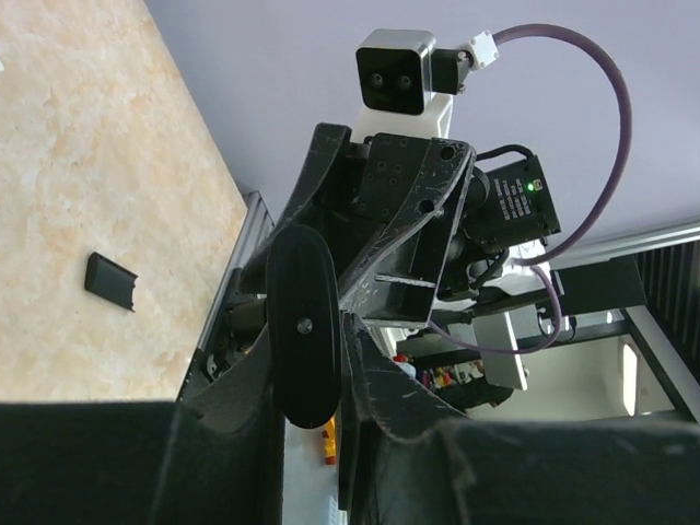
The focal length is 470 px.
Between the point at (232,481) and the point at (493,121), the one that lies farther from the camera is the point at (493,121).
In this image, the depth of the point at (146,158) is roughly 54.6 cm.
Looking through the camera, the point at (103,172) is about 46.3 cm away.
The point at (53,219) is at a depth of 38.6 cm.
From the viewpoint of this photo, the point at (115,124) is 50.0 cm away.
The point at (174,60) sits 67.2 cm from the camera.
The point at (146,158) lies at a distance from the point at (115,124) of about 5.5 cm.
